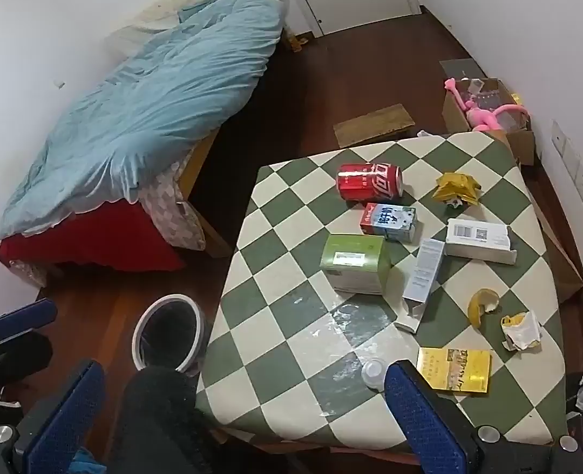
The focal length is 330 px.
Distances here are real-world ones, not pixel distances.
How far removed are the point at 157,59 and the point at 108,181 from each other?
154.7cm

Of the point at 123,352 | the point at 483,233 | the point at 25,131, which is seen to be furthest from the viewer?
the point at 25,131

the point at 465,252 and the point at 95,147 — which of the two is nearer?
the point at 465,252

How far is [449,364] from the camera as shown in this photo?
350 millimetres

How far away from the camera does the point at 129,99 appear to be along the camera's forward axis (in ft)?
4.744

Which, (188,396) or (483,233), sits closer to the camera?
(483,233)

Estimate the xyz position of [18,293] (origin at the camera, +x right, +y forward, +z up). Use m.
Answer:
(-1.687, 1.525, -0.319)

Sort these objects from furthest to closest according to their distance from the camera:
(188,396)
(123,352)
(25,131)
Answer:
(25,131), (123,352), (188,396)

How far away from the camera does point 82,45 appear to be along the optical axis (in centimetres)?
210.0

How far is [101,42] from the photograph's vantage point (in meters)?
2.291

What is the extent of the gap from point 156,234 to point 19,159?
4.967ft

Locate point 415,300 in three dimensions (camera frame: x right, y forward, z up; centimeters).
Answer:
(16.0, 39.9, -7.7)

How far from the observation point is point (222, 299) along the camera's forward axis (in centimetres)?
58.2

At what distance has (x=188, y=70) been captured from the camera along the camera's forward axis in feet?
4.100

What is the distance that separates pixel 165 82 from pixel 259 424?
139.5 cm

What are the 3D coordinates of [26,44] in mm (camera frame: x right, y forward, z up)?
(-1909, 1587, 1552)

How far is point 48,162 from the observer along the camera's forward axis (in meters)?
1.536

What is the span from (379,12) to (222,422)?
2812mm

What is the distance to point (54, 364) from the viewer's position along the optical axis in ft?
4.222

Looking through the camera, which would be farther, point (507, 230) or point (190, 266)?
point (190, 266)

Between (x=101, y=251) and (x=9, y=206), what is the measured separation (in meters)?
0.806

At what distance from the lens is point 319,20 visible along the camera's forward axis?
7.454 feet

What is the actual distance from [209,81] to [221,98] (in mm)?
135
